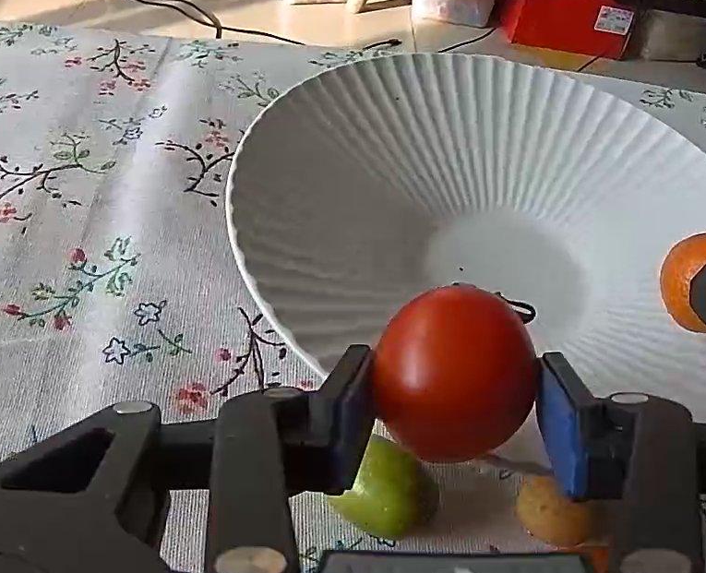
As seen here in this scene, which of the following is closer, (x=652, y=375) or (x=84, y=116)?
(x=652, y=375)

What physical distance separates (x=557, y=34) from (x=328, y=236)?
104.9cm

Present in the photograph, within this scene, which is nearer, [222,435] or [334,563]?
[334,563]

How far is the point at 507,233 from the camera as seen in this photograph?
0.896 ft

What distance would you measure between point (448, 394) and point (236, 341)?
111 millimetres

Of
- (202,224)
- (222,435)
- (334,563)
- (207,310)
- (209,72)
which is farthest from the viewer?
(209,72)

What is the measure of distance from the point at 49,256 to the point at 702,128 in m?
0.36

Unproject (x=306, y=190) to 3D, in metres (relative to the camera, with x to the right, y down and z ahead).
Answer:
(-0.017, -0.034, 0.241)

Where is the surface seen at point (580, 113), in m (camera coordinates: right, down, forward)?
(0.103, -0.079, 0.295)

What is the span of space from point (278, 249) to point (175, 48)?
20.0 cm

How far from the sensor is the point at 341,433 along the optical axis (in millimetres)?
111

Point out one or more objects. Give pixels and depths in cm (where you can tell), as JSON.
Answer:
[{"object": "green fruit", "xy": [388, 485], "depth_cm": 17.8}, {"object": "yellowish fruit", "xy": [555, 508]}]

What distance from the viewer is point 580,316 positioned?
24.6cm

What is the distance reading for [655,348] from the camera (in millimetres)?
221

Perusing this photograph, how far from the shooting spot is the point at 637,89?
0.38 meters

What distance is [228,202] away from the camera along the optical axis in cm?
21.1

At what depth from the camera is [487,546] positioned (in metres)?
0.19

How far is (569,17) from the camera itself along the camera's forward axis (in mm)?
1092
